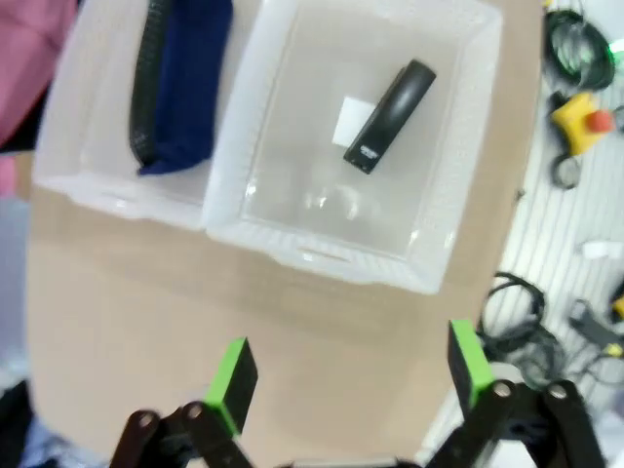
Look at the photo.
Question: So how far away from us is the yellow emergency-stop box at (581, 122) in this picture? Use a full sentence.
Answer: Along the camera's viewing axis, the yellow emergency-stop box at (581, 122) is 16.4 in out.

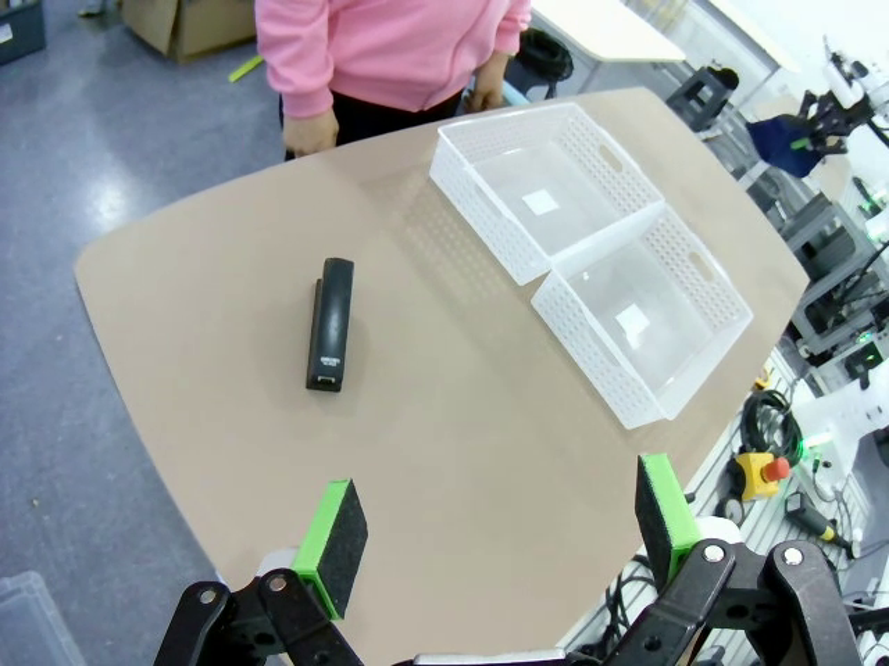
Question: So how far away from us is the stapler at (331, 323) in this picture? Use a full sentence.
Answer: Along the camera's viewing axis, the stapler at (331, 323) is 17.1 in out.

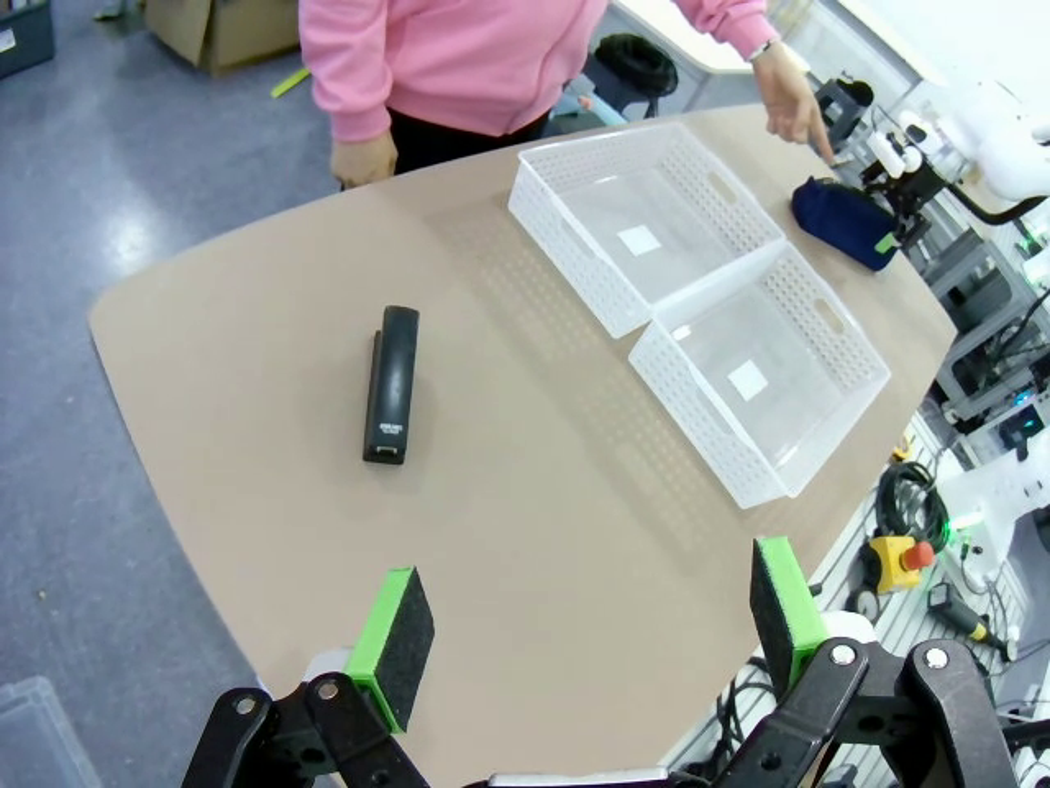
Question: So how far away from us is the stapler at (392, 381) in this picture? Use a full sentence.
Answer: Along the camera's viewing axis, the stapler at (392, 381) is 17.1 in out.

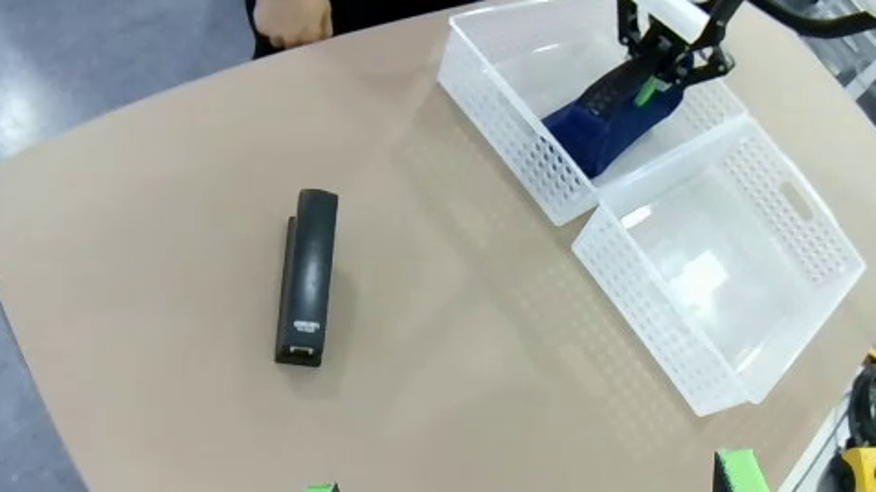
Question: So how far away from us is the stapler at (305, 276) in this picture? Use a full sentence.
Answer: Along the camera's viewing axis, the stapler at (305, 276) is 17.1 in out.

